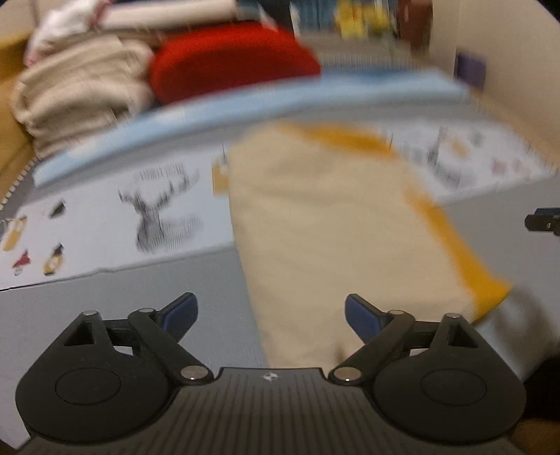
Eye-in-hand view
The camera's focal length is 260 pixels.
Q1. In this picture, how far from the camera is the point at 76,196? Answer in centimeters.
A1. 54.6 cm

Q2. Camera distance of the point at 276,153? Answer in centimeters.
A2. 40.0 cm

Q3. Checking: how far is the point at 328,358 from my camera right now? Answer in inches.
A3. 8.7 in

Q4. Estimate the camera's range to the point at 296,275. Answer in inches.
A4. 11.0 in

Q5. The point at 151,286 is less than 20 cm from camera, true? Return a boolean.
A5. False

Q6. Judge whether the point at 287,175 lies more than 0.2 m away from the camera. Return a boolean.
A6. True

